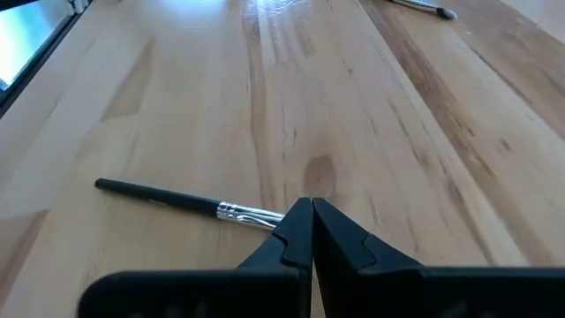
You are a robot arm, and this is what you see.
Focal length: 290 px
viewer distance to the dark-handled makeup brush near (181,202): 14.4 cm
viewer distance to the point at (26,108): 24.5 cm
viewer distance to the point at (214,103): 19.5 cm
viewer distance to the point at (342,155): 14.6 cm
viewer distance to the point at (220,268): 12.2 cm
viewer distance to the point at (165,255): 13.0 cm
